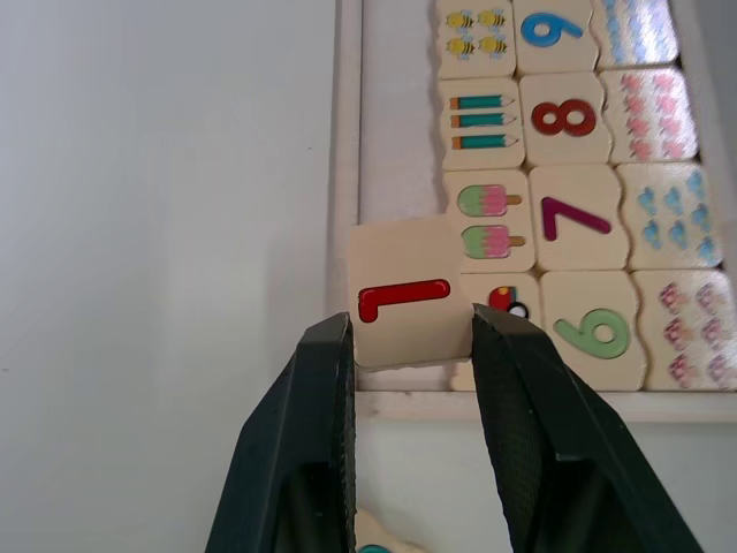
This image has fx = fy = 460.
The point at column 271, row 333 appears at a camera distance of 14.8 cm.
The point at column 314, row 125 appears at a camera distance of 16.9 cm.
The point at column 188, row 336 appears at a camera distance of 15.2 cm.
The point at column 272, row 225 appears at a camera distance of 15.9 cm.
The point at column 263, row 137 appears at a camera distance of 17.0 cm.
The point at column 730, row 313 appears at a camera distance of 13.5 cm.
